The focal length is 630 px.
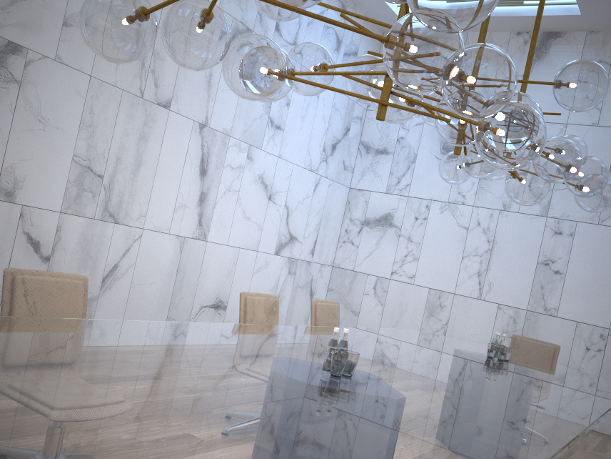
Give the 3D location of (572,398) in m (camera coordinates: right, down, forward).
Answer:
(1.67, 1.06, 3.92)

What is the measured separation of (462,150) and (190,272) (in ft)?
12.6

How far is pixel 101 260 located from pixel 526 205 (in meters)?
3.99

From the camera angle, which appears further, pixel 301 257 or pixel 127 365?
pixel 301 257

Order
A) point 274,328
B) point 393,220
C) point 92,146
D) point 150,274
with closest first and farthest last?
1. point 274,328
2. point 92,146
3. point 150,274
4. point 393,220

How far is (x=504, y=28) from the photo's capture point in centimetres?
886

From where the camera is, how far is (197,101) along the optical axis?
22.5 ft

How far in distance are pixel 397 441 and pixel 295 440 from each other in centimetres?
40

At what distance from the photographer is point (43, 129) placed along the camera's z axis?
541 cm

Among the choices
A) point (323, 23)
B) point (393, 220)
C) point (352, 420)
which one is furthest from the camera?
point (393, 220)

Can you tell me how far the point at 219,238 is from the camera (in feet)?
24.7

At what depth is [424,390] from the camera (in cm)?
307

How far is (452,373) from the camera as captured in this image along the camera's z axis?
3879 mm

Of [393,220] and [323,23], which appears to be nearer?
[323,23]

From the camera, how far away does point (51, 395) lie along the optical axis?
174 centimetres

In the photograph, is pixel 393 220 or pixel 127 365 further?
pixel 393 220

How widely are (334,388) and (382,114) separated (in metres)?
1.26

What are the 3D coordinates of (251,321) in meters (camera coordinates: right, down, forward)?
(-0.39, 0.67, 4.60)

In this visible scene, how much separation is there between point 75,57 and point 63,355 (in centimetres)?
403

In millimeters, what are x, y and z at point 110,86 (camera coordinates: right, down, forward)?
(-1806, -1322, 5906)

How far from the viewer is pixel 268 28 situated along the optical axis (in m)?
7.65

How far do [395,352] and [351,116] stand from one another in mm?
5901

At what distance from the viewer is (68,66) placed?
5521 millimetres
